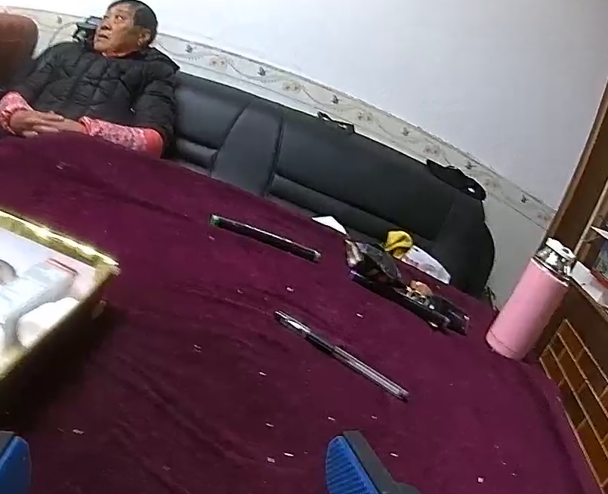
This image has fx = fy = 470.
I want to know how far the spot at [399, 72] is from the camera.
1666 mm
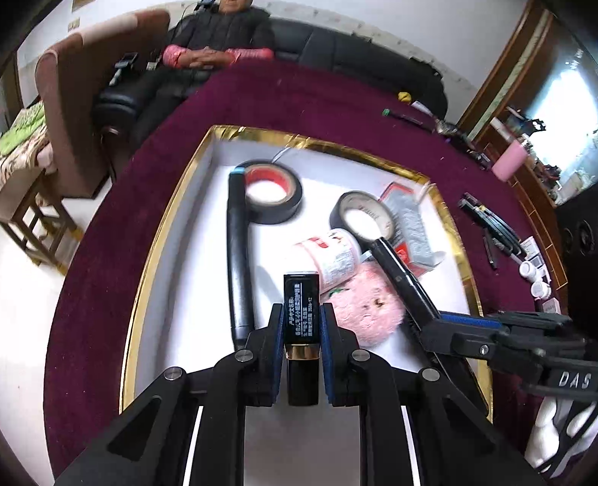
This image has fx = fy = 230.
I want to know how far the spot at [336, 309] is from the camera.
130 mm
